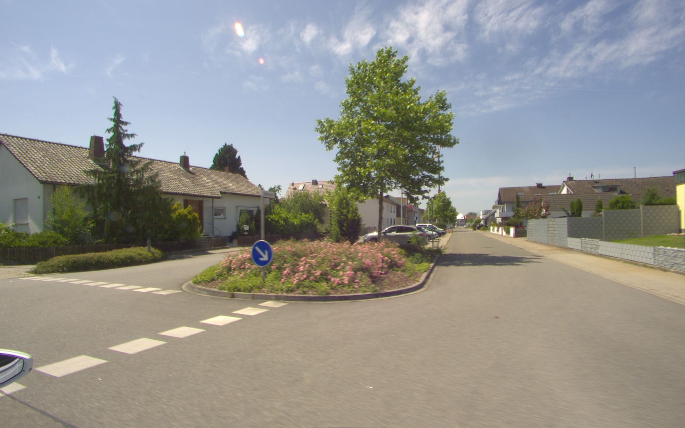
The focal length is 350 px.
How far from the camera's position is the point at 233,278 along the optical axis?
9.58 metres

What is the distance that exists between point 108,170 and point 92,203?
15.9 feet

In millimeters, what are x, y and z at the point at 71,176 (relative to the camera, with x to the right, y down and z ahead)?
(-15077, -2377, 19473)

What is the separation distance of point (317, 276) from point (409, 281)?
2.88 meters

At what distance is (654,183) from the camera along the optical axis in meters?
46.9

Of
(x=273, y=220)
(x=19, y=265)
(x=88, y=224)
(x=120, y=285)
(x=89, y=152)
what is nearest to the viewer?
(x=120, y=285)

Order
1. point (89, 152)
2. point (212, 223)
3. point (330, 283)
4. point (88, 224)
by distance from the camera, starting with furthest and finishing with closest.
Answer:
point (212, 223) > point (89, 152) > point (88, 224) > point (330, 283)

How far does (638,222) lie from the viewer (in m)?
20.9

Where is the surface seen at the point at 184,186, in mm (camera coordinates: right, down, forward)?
(-11875, -2504, 26313)

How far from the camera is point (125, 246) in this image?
18330 mm

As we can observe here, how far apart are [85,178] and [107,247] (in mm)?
5454

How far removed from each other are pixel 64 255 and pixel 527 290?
18791 millimetres

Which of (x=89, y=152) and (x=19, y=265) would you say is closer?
(x=19, y=265)

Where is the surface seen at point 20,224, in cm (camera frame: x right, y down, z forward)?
(-1811, 23, 1968)

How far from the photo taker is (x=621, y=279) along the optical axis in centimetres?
1081

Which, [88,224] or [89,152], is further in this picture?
[89,152]

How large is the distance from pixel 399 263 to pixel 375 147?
6.76 metres

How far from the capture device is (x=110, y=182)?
1839 cm

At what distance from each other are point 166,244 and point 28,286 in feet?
36.3

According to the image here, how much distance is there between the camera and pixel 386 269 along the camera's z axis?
444 inches

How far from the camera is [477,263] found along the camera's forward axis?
15558 millimetres

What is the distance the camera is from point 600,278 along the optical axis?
36.0ft

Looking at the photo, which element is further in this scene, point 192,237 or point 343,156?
point 192,237
